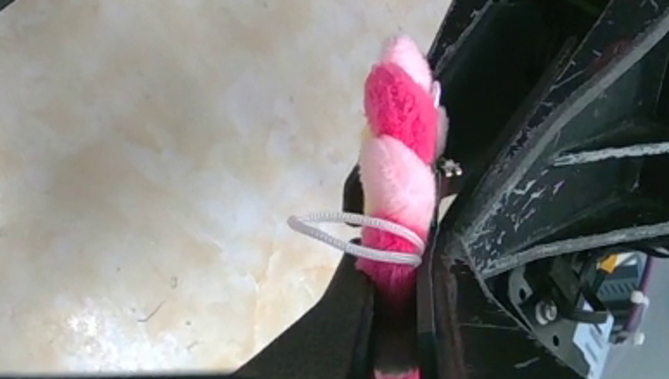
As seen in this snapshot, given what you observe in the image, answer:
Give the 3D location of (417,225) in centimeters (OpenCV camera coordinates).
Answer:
(1.4, 0.6, 12.4)

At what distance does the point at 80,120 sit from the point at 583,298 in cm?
31.9

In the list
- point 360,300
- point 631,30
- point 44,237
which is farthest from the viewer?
point 44,237

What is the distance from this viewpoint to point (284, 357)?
9.1cm

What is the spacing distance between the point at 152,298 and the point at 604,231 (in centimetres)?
16.4

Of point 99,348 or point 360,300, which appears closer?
point 360,300

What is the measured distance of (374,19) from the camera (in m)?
0.383

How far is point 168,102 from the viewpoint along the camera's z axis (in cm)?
29.3

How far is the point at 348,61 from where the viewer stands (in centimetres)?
36.5

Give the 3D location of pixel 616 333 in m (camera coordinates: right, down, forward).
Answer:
(0.191, 0.097, 0.492)

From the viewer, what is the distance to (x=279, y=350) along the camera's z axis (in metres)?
0.094

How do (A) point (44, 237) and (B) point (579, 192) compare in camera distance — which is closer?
(B) point (579, 192)

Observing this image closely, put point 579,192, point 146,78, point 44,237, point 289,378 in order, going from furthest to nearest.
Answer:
point 146,78, point 44,237, point 579,192, point 289,378

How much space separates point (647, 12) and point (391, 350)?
0.309ft

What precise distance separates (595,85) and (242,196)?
0.591 feet

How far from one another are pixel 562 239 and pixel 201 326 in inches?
6.14

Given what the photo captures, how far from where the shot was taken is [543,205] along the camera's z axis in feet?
0.571

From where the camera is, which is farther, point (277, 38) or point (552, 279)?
point (552, 279)

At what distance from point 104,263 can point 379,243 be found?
0.167m

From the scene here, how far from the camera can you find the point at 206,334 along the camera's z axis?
289mm

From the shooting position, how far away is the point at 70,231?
0.853 feet

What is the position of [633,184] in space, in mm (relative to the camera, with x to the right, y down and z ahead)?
(81, -1, 194)

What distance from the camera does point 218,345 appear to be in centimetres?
29.2
